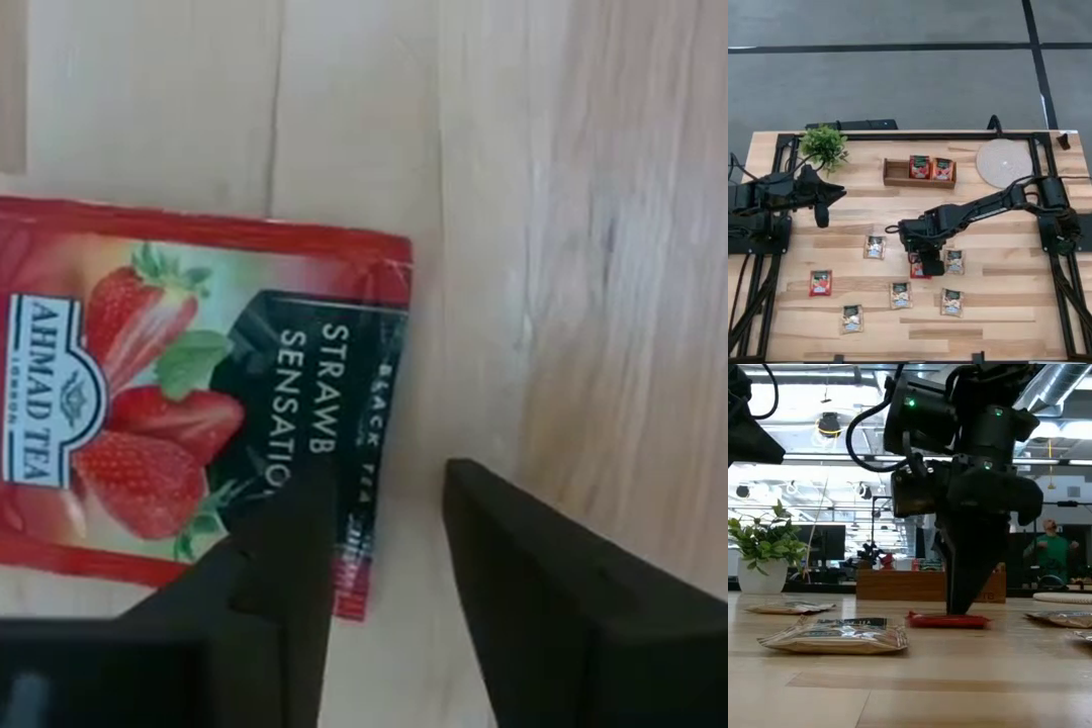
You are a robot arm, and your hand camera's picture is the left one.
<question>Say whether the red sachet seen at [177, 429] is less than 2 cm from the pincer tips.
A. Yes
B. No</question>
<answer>B</answer>
